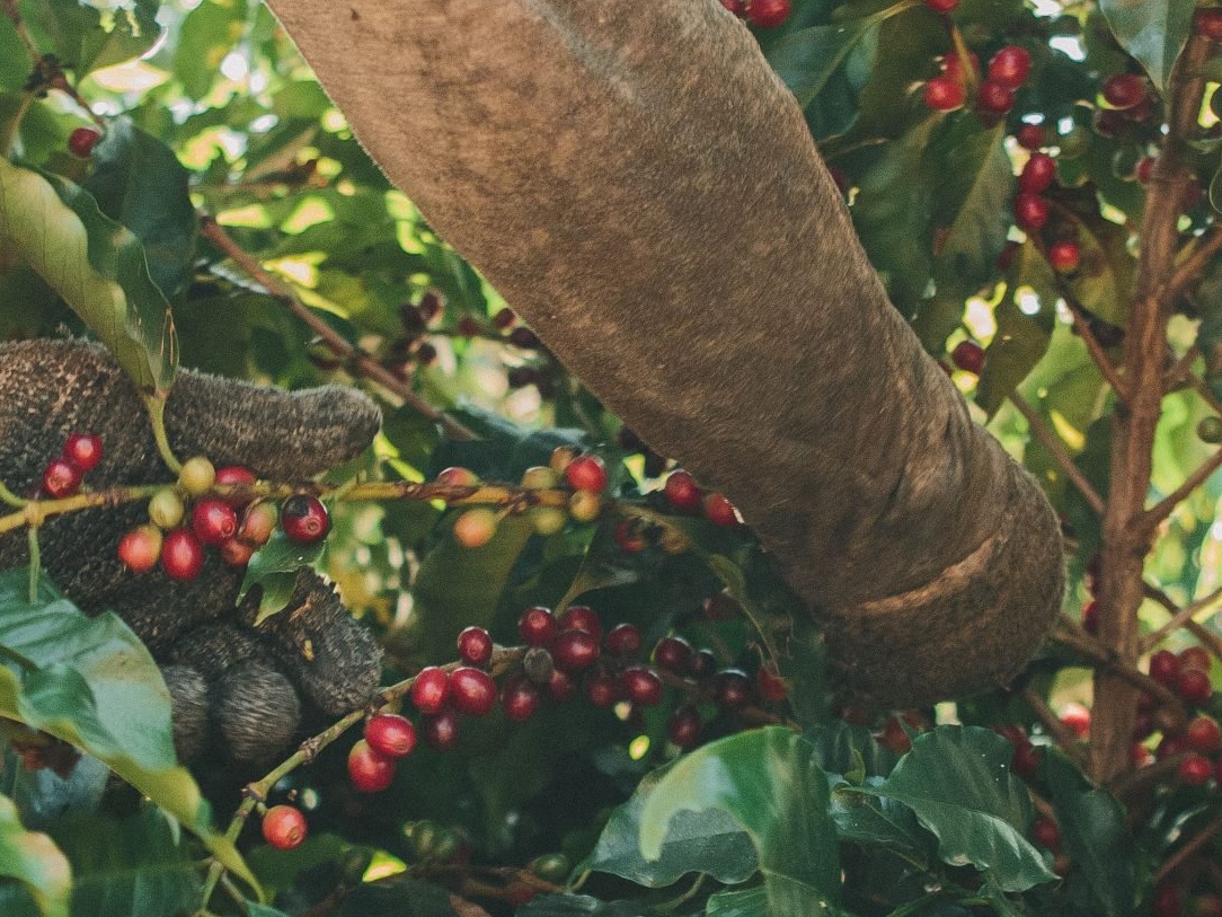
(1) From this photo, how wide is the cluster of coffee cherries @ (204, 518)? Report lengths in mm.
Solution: Roughly 42 mm.
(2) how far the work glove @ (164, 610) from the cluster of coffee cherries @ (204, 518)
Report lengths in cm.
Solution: Roughly 5.8 cm.
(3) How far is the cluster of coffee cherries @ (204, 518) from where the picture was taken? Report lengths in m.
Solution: Roughly 0.834 m.
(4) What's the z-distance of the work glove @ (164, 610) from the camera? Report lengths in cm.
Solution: Roughly 87.7 cm.
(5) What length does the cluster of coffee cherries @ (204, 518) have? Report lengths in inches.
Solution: Roughly 3.8 in.
